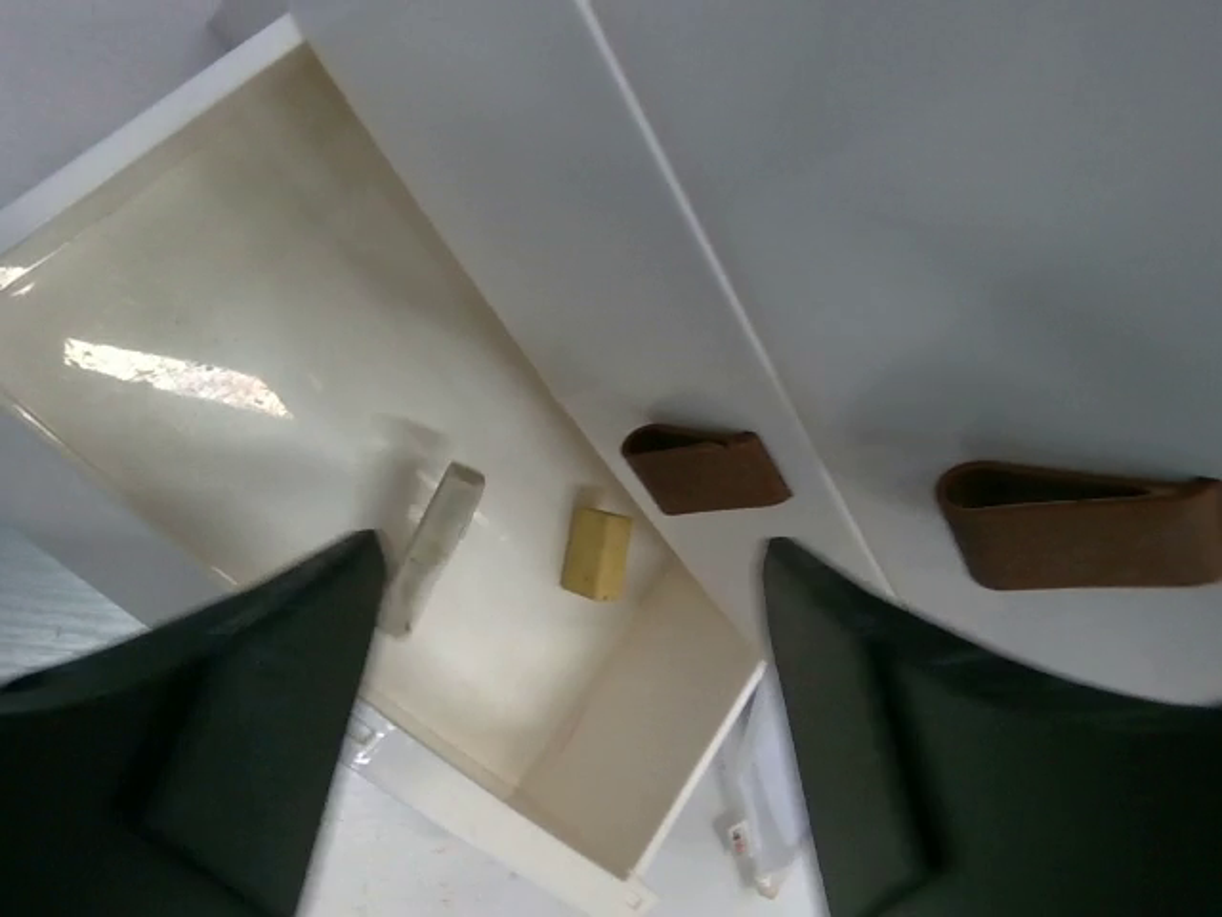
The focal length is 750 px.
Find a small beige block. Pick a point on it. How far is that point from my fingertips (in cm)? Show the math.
Where the fingertips would meet: pixel (569, 550), depth ~ 14.9 cm
Small beige block: pixel (596, 558), depth ~ 27.9 cm
Forward = object depth - fingertip depth = 27.9 - 14.9 = 13.0 cm
Right of the fingertips ~ 0.5 cm
Down from the fingertips ~ 1.8 cm
Total distance = sqrt(forward**2 + right**2 + down**2) = sqrt(13.0**2 + 0.5**2 + 1.8**2) = 13.1 cm
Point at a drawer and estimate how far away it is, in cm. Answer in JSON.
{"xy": [243, 333], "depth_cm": 21.9}
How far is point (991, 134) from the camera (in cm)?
8.0
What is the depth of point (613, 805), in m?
0.260
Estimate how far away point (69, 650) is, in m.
0.201
